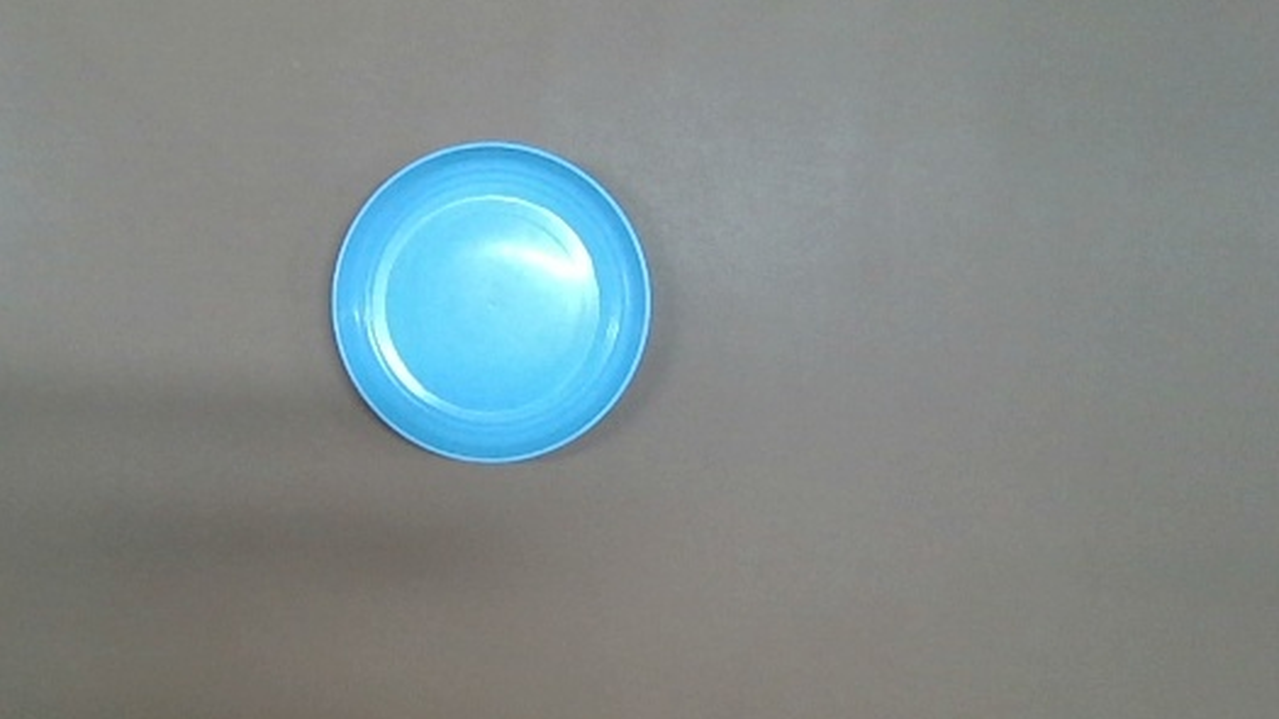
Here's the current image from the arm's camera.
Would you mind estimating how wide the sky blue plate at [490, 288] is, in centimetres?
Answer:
19.7 cm
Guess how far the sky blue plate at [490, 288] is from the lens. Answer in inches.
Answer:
23.7 in
